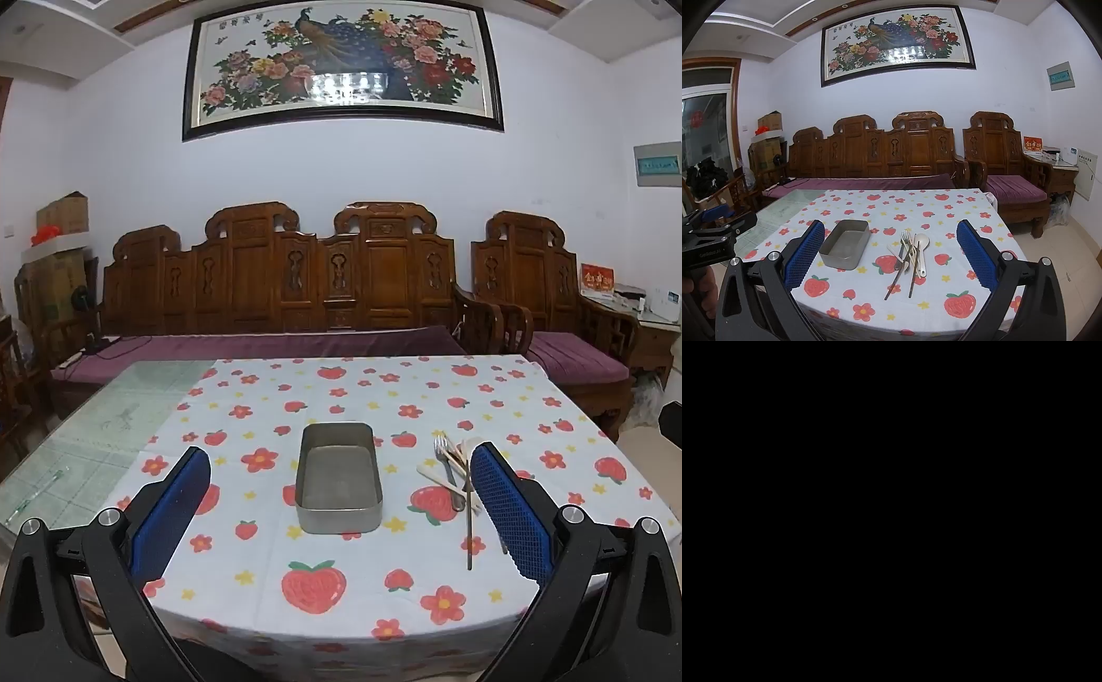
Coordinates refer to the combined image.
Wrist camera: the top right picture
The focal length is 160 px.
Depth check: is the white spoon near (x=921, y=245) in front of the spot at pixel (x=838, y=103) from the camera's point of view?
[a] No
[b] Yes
[b] Yes
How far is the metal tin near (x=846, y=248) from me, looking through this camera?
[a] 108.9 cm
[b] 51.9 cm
[b] 51.9 cm
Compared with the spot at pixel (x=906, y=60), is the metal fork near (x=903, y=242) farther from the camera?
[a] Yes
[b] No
[b] No
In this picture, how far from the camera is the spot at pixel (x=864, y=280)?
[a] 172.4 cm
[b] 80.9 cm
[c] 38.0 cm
[c] 38.0 cm
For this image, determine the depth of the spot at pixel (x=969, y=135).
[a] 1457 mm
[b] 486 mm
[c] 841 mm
[a] 1457 mm
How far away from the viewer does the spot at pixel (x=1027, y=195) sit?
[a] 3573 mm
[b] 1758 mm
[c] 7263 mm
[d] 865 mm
[d] 865 mm
